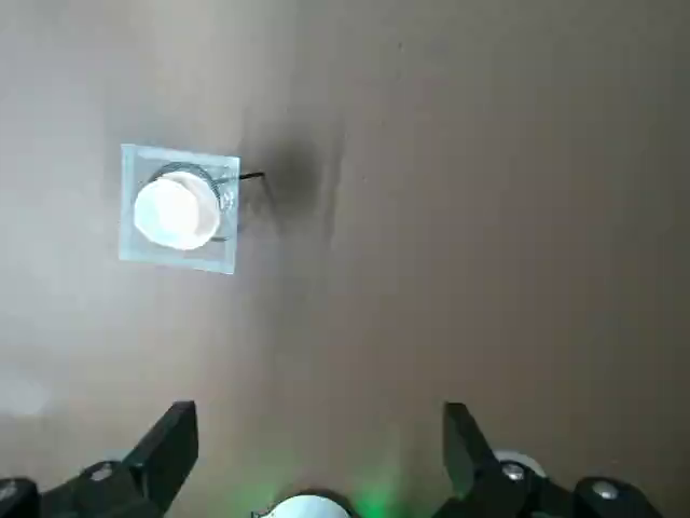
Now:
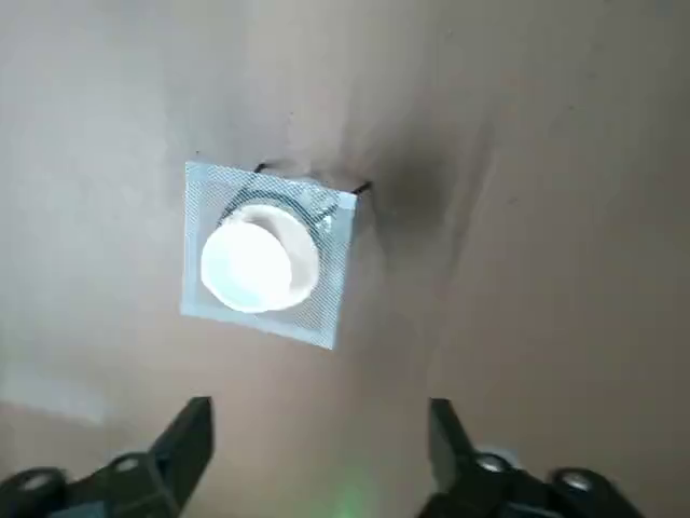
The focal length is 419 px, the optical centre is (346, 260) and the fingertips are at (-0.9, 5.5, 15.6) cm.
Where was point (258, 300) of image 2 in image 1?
[177, 239]
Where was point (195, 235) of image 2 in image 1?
[129, 194]
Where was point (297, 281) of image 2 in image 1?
[205, 224]
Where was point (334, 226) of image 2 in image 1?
[231, 192]
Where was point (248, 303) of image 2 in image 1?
[170, 241]
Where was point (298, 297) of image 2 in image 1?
[206, 238]
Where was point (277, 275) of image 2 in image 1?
[191, 219]
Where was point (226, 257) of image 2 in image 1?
[153, 206]
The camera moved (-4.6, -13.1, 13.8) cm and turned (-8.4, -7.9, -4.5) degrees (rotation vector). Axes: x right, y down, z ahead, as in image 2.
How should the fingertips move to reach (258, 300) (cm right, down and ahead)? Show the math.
Same point in image 1: (177, 239)
Lens distortion: small
Without the rotation = (177, 239) rotated by (8.4, 7.9, 4.5) degrees = (243, 168)
Parallax in y = 168 - 300 = -132 px
Pixels from centre = 168 - 260 = -92 px
Depth = (focal length * move down - pixels from centre * move ahead) / parallax = (419 * (-13.1) - (-92) * 13.8) / (-132) = (-5488.9 - (-1269.6)) / (-132) = -4219.3 / (-132) = 32.0 cm
Right of the camera = (x - centre x) * depth / focal length = (258 - 346) * 32.0 / 419 = -6.7 cm
Down from the camera = (y - centre y) * depth / focal length = (300 - 260) * 32.0 / 419 = 3.1 cm
Offset = (right, down, depth) - fingertips = (-6.7, 3.1, 32.0) - (-0.9, 5.5, 15.6) = (-5.8, -2.4, 16.4) cm
Between the fingers? no
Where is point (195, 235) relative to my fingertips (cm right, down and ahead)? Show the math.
Same point in image 1: (129, 194)
Lens distortion: small
Without the rotation = (129, 194) rotated by (8.4, 7.9, 4.5) degrees = (199, 120)
Parallax in y = 120 - 235 = -115 px
Pixels from centre = 120 - 260 = -140 px
Depth = (focal length * move down - pixels from centre * move ahead) / parallax = (419 * (-13.1) - (-140) * 13.8) / (-115) = (-5488.9 - (-1932)) / (-115) = -3556.9 / (-115) = 30.9 cm
Right of the camera = (x - centre x) * depth / focal length = (195 - 346) * 30.9 / 419 = -11.1 cm
Down from the camera = (y - centre y) * depth / focal length = (235 - 260) * 30.9 / 419 = -1.8 cm
Offset = (right, down, depth) - fingertips = (-11.1, -1.8, 30.9) - (-0.9, 5.5, 15.6) = (-10.2, -7.3, 15.3) cm
Between the fingers? no
